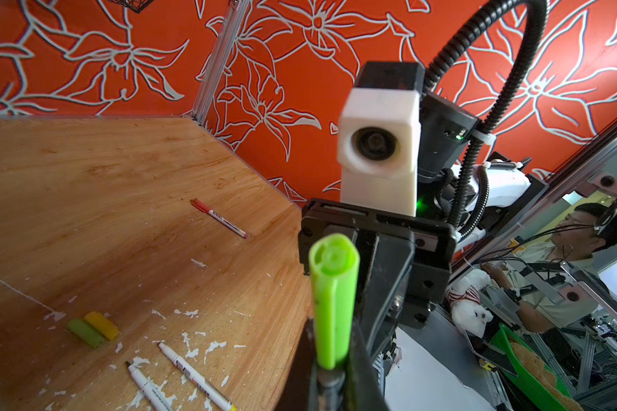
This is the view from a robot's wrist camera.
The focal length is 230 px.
- State whether the gripper appears to the left or right of the yellow cap located at (94, 317) in the photo.
= right
- The yellow cap located at (94, 317) is where the green cap located at (333, 252) needs to go. Does it have to move closer to the camera or farther from the camera?
= farther
- From the viewpoint of the camera, is the yellow cap located at (94, 317) to the right or left of the green cap located at (333, 252)?
= left
- For reaching the yellow cap located at (94, 317), does the green cap located at (333, 252) go up or down in the picture?
= down
